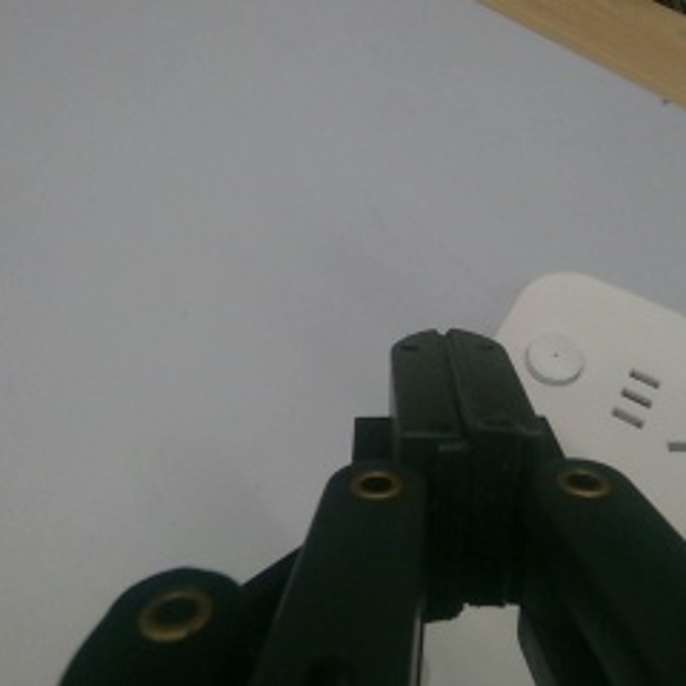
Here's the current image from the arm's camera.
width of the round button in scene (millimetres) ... 14
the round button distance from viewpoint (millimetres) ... 158
